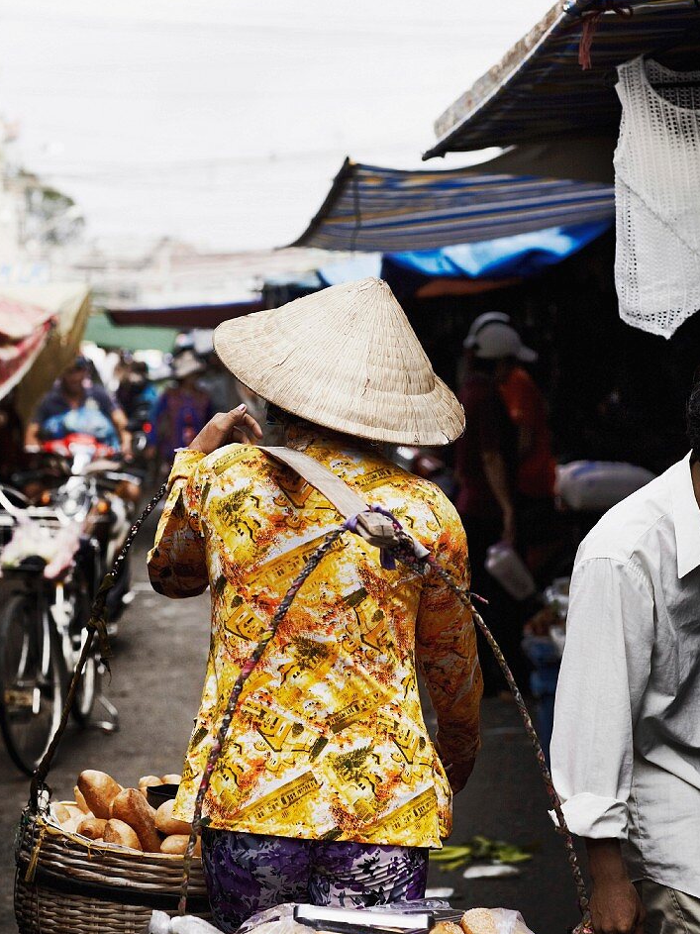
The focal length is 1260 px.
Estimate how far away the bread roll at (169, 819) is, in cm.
283.2
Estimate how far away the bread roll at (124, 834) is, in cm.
273.6
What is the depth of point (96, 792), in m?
3.01
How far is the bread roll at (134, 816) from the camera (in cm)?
282.8
